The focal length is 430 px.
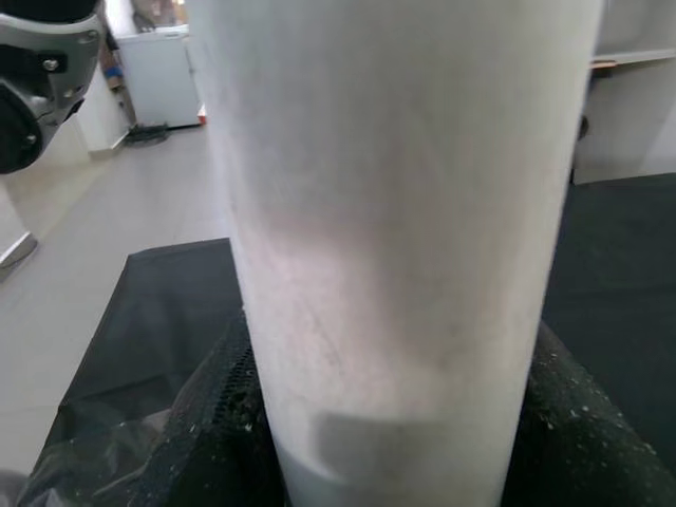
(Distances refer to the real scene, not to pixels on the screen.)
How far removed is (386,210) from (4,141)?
268mm

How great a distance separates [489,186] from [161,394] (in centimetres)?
24.6

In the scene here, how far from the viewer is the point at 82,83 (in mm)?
231

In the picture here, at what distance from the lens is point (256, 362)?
0.224 ft

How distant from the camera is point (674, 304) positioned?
275 mm

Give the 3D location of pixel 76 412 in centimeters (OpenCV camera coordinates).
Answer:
(-14.7, 9.3, 23.9)

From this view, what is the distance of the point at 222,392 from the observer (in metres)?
0.06

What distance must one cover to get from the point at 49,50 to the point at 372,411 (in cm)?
24.5

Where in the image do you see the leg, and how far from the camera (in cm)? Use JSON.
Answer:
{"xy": [391, 211], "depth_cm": 5.2}

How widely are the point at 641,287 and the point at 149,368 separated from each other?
0.33 metres

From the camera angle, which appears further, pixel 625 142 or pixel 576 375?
pixel 625 142

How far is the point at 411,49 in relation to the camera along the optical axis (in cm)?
4.5

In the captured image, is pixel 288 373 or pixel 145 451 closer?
pixel 288 373

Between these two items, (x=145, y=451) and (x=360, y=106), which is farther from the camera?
(x=145, y=451)

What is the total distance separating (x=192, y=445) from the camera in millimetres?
56

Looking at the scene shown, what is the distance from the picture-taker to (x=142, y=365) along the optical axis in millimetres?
265

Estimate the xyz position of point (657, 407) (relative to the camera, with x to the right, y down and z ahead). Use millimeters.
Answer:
(164, 82, 219)

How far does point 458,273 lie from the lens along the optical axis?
55 millimetres
